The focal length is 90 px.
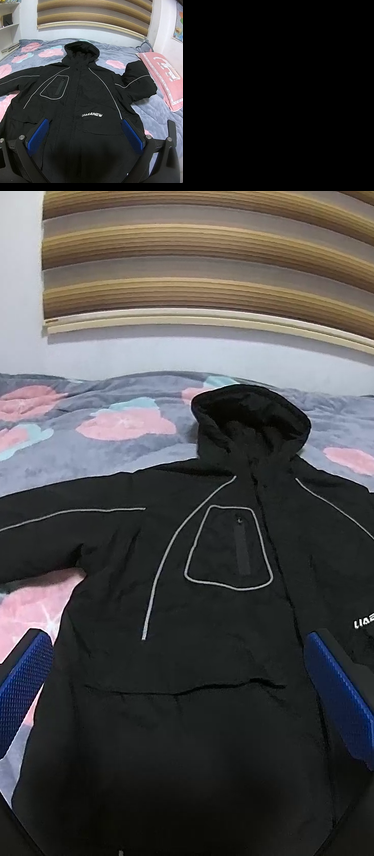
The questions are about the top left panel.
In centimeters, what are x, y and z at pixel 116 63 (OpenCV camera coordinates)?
(19.5, -22.1, 63.9)

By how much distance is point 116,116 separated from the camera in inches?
11.45

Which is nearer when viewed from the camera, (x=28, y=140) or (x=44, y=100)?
(x=28, y=140)

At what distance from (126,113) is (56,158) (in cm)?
27.9

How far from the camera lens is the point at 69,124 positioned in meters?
0.250

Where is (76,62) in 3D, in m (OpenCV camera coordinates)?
(-0.093, -0.184, 0.525)

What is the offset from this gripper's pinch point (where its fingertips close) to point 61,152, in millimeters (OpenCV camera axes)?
(-70, 127, 55)

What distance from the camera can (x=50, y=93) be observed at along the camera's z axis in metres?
0.337

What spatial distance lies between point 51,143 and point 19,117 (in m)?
0.158

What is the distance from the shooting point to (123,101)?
33.6 cm

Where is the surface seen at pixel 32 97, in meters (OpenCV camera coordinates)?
(-0.244, 0.025, 0.300)

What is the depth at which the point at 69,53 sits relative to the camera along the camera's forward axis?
1.853ft

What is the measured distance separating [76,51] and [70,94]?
422 mm

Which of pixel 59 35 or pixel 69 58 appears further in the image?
pixel 59 35

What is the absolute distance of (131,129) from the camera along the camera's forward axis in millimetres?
85

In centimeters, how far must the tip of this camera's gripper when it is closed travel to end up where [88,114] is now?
16.0

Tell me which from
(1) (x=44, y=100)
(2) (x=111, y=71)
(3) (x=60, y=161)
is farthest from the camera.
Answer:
(2) (x=111, y=71)

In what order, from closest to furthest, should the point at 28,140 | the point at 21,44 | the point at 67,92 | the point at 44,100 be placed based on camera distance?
the point at 28,140 → the point at 44,100 → the point at 67,92 → the point at 21,44

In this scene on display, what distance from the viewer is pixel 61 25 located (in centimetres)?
75.4

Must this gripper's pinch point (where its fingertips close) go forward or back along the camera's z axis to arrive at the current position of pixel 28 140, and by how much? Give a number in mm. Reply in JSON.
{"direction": "back", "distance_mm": 72}

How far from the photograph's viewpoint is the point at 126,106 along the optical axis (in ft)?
1.058

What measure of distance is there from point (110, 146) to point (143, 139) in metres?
0.187

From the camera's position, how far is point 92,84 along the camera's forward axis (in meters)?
0.410

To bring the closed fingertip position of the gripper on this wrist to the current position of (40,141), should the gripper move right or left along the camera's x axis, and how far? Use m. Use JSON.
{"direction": "left", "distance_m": 0.050}

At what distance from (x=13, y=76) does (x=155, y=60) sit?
1.110 metres

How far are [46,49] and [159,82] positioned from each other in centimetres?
104.1

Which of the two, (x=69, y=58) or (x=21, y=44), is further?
(x=21, y=44)
